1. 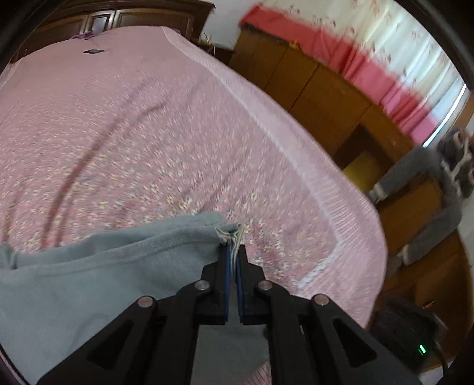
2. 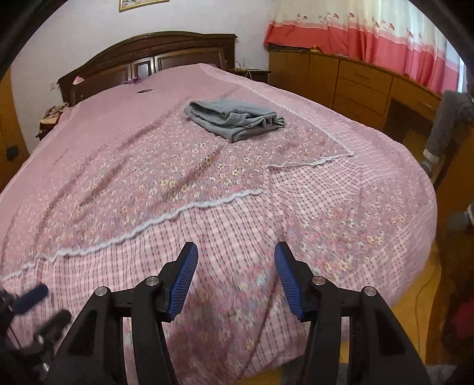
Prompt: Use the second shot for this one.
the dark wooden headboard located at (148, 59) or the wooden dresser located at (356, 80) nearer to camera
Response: The wooden dresser.

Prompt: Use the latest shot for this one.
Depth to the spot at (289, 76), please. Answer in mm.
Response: 1804 mm.

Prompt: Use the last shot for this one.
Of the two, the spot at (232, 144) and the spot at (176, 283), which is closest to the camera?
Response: The spot at (176, 283).

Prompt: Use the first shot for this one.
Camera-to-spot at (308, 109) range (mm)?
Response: 1425 mm.

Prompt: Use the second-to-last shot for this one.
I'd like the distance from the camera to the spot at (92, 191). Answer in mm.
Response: 231 mm.

